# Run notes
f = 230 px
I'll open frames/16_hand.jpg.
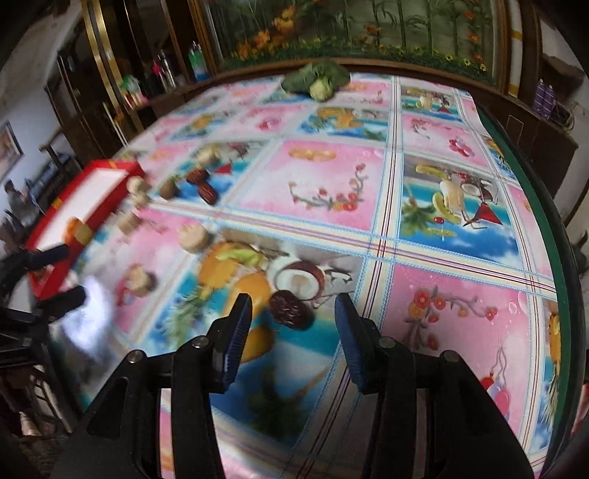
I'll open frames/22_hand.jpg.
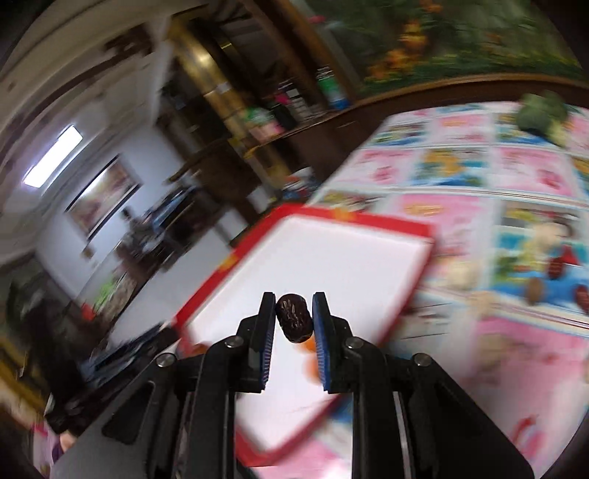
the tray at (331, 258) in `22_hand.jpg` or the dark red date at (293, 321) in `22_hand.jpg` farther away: the tray
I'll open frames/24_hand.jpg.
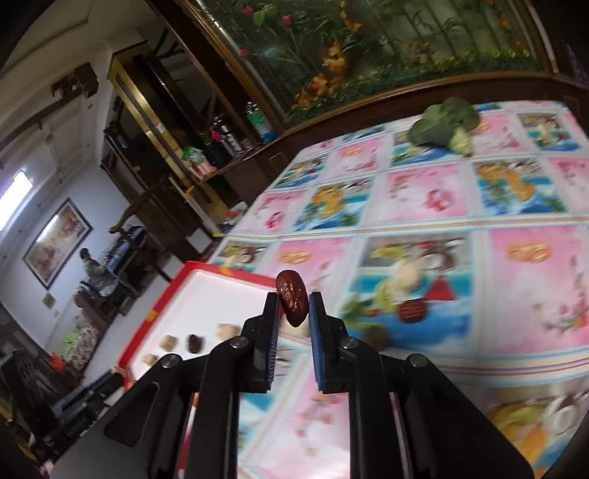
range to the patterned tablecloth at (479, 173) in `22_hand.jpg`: 218mm
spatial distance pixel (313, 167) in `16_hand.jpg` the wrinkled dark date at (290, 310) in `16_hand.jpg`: 151mm
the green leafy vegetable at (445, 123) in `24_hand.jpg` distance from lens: 252mm
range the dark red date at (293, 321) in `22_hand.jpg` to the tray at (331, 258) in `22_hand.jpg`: 156mm
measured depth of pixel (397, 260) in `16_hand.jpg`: 143mm
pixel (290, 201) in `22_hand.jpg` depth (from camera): 1203mm
